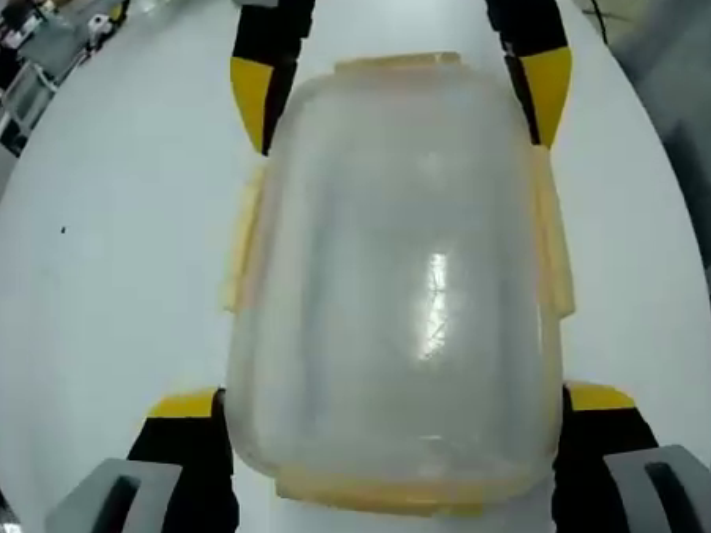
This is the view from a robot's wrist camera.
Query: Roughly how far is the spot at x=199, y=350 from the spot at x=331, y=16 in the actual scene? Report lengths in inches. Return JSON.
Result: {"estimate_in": 13}
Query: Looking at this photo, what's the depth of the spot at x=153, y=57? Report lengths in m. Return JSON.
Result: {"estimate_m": 0.37}
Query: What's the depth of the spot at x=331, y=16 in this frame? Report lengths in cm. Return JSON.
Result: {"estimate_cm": 29}
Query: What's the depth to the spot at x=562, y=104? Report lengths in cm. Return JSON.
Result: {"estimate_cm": 10}
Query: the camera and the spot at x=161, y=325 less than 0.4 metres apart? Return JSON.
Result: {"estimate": true}
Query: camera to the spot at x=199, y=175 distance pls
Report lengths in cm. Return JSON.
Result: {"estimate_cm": 24}
